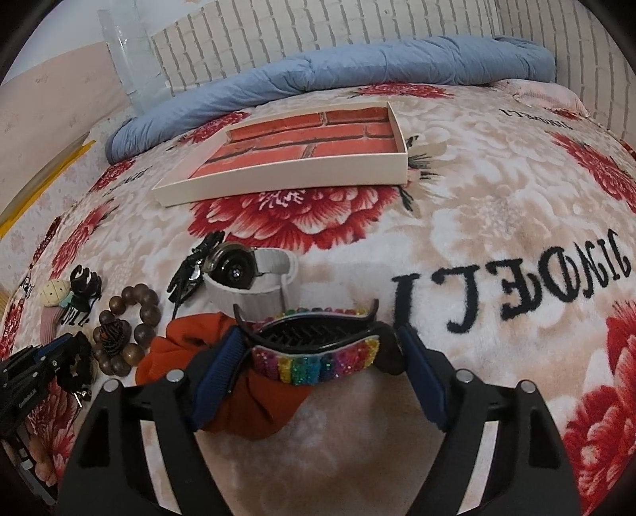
depth at the spot at pixel 390,187	232 mm
the spot at pixel 472,304 z-depth	129 mm
the spot at pixel 141,118 z-depth	746 mm
